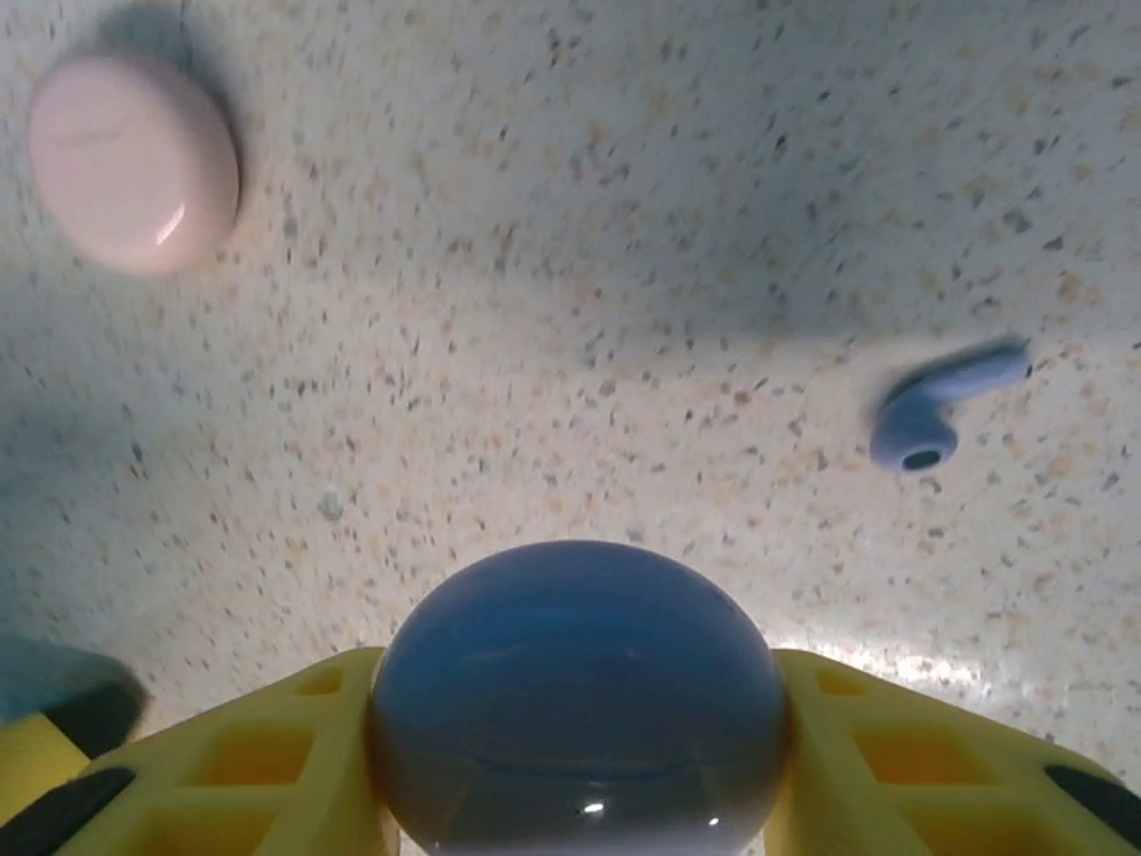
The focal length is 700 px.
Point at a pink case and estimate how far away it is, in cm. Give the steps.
Pixel: (132, 157)
Edge pixels: (135, 52), (135, 273)
Span in pixels = 273 - 52 = 221 px
Real span ≈ 4.7 cm
Depth = focal length * real span / span in pixels = 700 * 4.7 / 221 = 14.9 cm
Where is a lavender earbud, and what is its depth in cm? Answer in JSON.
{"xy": [917, 423], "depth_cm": 12.9}
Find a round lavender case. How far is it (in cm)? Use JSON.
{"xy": [582, 678], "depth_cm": 6.8}
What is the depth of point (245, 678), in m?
0.211
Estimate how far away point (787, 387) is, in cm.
14.5
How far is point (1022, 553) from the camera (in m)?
0.140
